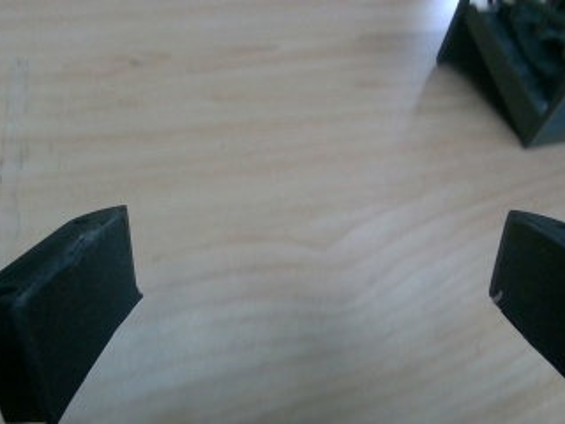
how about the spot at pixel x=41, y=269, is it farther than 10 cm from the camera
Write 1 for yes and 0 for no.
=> 0
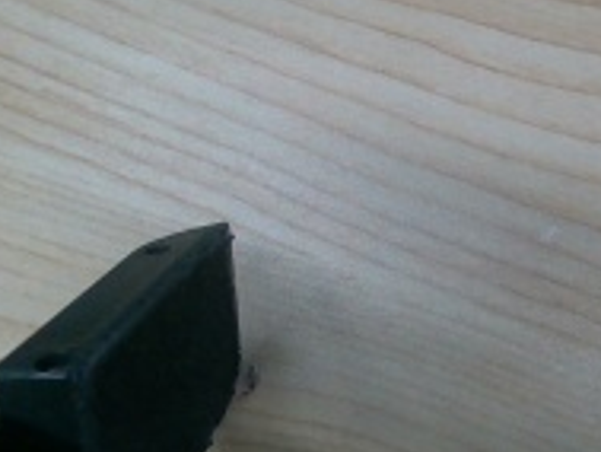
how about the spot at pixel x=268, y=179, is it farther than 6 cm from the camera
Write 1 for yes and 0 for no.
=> 1
